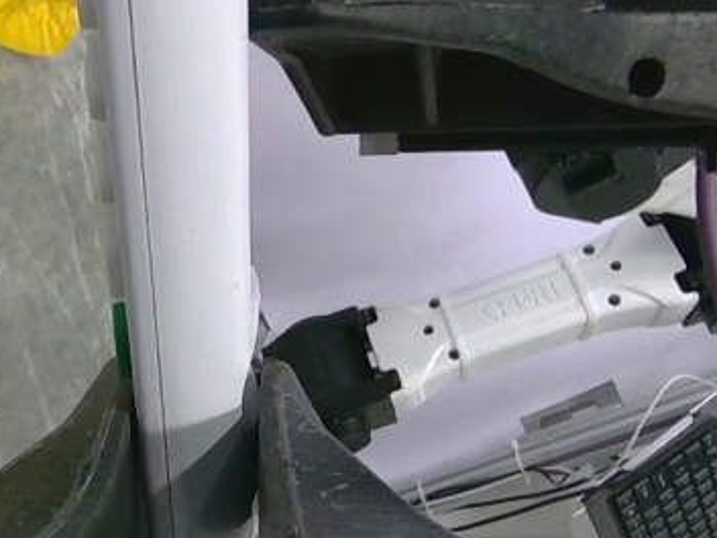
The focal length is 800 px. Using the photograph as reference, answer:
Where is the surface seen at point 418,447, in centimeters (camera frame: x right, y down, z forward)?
(6.4, 19.6, 89.3)

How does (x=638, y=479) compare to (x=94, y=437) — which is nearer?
(x=94, y=437)

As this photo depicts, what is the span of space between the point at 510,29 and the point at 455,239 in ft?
2.260

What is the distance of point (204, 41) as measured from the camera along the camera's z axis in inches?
3.56

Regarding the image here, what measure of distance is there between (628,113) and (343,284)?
2.207 ft

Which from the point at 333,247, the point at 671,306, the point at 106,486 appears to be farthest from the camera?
the point at 333,247

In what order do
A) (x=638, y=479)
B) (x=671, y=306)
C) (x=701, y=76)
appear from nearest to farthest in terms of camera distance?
(x=701, y=76) < (x=671, y=306) < (x=638, y=479)

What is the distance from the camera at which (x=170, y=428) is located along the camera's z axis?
11.1 centimetres

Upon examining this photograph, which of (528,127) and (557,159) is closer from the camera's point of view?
(528,127)

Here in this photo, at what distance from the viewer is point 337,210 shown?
0.814 m

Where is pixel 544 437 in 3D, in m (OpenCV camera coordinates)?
(0.190, 0.175, 0.859)

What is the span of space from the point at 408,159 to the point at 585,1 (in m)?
0.654

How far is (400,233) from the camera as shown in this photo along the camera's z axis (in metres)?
0.820

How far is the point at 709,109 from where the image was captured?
161 mm

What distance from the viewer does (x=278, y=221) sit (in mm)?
820

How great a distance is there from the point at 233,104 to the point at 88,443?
4.7cm

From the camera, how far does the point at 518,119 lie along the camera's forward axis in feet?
0.577

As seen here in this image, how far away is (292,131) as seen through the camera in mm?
789

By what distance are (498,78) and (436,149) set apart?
31 mm

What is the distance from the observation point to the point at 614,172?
0.296m

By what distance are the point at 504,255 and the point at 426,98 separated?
0.666m

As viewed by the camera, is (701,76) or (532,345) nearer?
(701,76)

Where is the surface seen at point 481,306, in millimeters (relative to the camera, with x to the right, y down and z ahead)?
(76, 24, 516)
